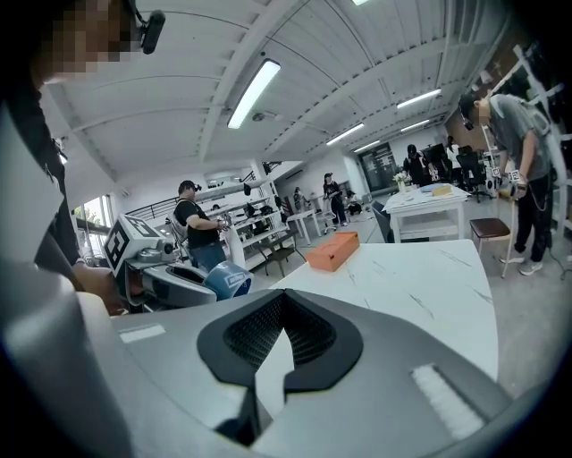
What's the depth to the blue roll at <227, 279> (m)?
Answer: 0.16
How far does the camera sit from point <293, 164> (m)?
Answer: 4.79
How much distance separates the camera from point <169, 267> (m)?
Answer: 0.16
